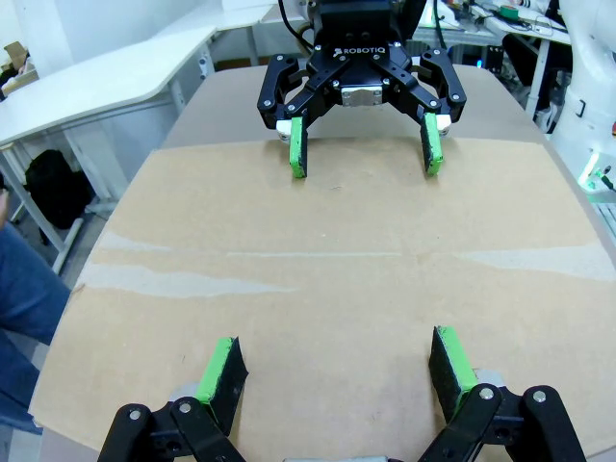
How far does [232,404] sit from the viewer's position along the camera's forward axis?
11.6 centimetres

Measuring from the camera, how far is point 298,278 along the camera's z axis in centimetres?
17.4

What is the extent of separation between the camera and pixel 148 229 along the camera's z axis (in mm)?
206

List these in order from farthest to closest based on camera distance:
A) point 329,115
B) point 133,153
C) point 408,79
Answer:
point 133,153 → point 329,115 → point 408,79

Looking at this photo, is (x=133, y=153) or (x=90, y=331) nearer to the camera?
(x=90, y=331)

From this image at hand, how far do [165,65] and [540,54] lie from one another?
5.005ft

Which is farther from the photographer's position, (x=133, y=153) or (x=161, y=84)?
(x=133, y=153)

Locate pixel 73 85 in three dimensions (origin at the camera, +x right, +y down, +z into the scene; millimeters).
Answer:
(-727, -468, 839)

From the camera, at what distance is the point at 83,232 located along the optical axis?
1698 mm

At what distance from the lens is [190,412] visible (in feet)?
0.285

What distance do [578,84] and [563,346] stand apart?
0.575m

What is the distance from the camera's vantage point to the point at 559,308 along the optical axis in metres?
0.144

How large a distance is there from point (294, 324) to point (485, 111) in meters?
0.495

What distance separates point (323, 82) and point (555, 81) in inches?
69.76

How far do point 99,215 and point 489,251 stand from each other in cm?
207.6

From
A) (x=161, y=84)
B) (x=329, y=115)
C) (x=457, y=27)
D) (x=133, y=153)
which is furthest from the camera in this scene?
(x=133, y=153)

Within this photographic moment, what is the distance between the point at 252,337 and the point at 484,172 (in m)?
0.188

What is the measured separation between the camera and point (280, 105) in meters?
0.236

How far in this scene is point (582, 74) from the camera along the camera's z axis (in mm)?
425

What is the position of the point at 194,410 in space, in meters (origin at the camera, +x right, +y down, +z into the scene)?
(-0.032, 0.050, 0.087)

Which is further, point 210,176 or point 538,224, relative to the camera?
point 210,176

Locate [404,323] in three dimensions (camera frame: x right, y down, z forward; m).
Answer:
(0.044, 0.040, 0.152)

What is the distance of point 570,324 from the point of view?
0.138 m
